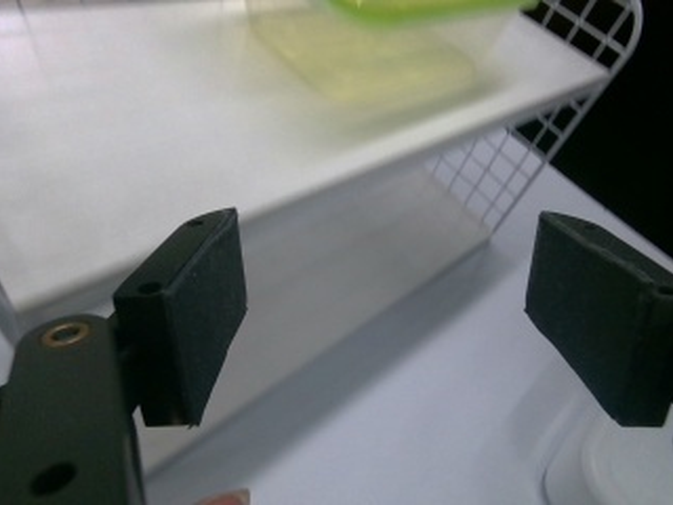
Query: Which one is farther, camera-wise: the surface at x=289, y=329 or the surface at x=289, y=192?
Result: In terms of distance to the camera, between the surface at x=289, y=329 and the surface at x=289, y=192 the larger belongs to the surface at x=289, y=329.
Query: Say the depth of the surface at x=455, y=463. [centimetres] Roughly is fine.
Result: The estimated depth of the surface at x=455, y=463 from the camera is 33 centimetres.
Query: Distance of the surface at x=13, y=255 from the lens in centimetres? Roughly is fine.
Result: The distance from the camera to the surface at x=13, y=255 comes out to 14 centimetres.
